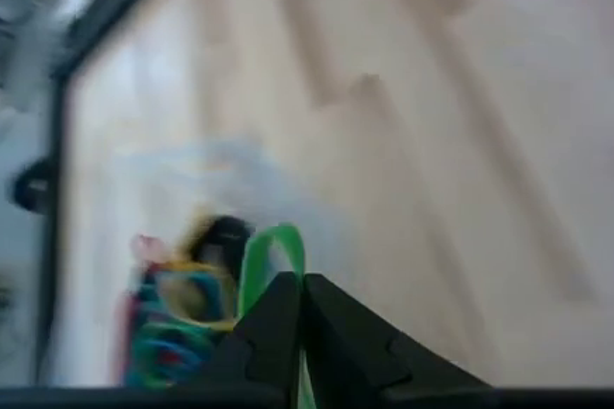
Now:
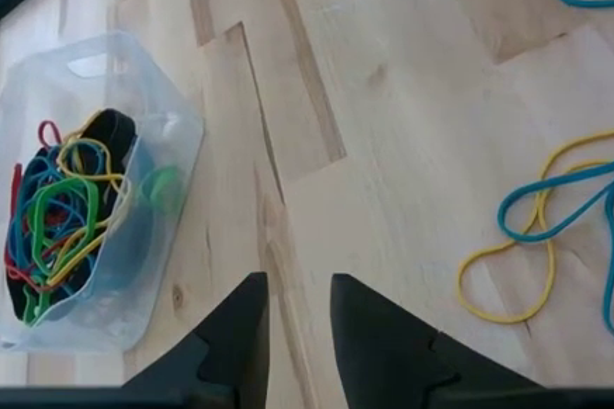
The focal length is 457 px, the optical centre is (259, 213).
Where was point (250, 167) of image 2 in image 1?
[424, 296]
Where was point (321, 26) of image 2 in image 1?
[504, 77]
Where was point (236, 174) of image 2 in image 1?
[403, 304]
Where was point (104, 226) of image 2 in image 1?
hidden
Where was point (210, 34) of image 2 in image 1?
[328, 93]
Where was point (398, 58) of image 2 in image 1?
out of view
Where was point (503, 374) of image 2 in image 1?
on the gripper
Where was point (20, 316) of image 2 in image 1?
out of view
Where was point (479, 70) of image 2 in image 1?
out of view
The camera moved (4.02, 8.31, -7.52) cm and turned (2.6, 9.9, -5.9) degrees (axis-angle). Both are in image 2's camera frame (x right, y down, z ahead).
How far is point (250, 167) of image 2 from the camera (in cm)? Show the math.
Match in image 1: (424, 296)
Lens distortion: small
Corrected for the turn = (424, 296) rotated by (-2.6, -9.9, 5.9) degrees = (331, 326)
Disparity in y = 326 - 167 = 159 px
Pixels from centre = 326 - 213 = 113 px
Depth = (focal length * move down - pixels from centre * move ahead) / disparity = (457 * 8.31 - 113 * (-7.52)) / 159 = (3797.67 - (-849.76)) / 159 = 4647.43 / 159 = 29.2 cm
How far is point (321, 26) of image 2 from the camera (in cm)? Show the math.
Match in image 1: (504, 77)
Lens distortion: small
Corrected for the turn = (504, 77) rotated by (-2.6, -9.9, 5.9) degrees = (418, 128)
Disparity in y = 128 - 26 = 102 px
Pixels from centre = 128 - 213 = -85 px
Depth = (focal length * move down - pixels from centre * move ahead) / disparity = (457 * 8.31 - (-85) * (-7.52)) / 102 = (3797.67 - 639.2) / 102 = 3158.47 / 102 = 31.0 cm
